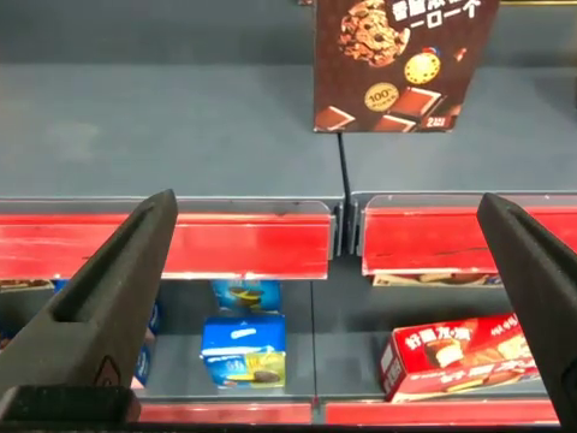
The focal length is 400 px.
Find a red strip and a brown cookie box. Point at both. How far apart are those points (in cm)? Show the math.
Red strip: pixel (232, 241), depth ≈ 21.4 cm
Brown cookie box: pixel (400, 61), depth ≈ 20.9 cm
Gap across the image ≈ 13.1 cm
Depth gap = 21.4 - 20.9 = 0.5 cm
Straight-line distance = √(gap across the image² + depth gap²) = √(13.1² + 0.5²) = 13.1 cm
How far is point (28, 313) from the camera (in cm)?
57.8
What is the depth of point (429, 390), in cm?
49.3
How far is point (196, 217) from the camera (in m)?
0.208
